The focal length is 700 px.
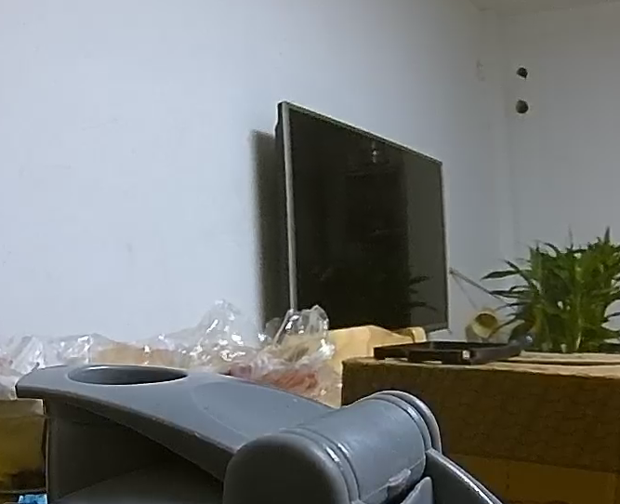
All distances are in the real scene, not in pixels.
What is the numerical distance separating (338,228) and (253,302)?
0.317 metres

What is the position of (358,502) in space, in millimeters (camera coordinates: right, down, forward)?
(6, 31, 81)

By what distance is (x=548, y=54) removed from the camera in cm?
318.6

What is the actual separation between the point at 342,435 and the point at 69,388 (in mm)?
44

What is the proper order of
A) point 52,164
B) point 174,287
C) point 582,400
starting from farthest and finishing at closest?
point 174,287
point 52,164
point 582,400

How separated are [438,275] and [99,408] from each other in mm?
2206

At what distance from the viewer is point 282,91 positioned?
5.618 feet

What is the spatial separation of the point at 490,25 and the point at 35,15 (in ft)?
8.803

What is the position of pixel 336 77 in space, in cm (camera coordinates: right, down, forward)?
(8.3, -50.3, 195.3)

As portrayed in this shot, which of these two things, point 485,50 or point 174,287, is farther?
point 485,50

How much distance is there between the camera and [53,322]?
1093 millimetres

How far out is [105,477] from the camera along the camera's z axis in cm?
9.8

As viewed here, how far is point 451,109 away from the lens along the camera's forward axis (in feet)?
8.850

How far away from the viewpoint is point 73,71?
3.792ft

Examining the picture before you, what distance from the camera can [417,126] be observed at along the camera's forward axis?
7.902ft

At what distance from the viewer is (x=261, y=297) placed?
1590mm

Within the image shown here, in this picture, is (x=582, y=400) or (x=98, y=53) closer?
(x=582, y=400)

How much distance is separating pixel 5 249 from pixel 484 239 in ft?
7.453

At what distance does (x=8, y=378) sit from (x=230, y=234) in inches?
34.75

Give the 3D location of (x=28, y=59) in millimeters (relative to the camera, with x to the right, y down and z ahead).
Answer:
(-462, -340, 1072)

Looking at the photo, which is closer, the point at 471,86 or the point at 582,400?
the point at 582,400

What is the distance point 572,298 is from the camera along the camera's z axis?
1.933 meters

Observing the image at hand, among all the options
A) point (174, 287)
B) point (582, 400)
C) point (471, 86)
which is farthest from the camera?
point (471, 86)
